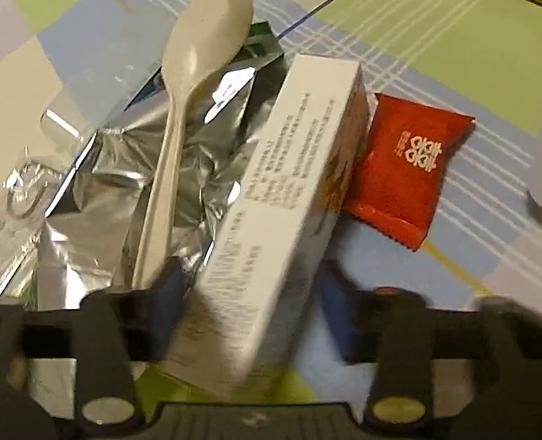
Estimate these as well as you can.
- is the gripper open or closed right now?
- It's open, with a gap between the two fingers.
- What's the z-distance of the white spoon at (193, 70) from the camera?
- 17.7 centimetres
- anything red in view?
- Yes, there's a small red packet on the right.
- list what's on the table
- white printed box, off-white spoon, silver foil packaging, red packet, clear plastic
- Checking: how far is the white ointment box at (292, 176) from the white spoon at (193, 70)?
- 5.7 centimetres
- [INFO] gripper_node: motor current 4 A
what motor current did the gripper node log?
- 4 A
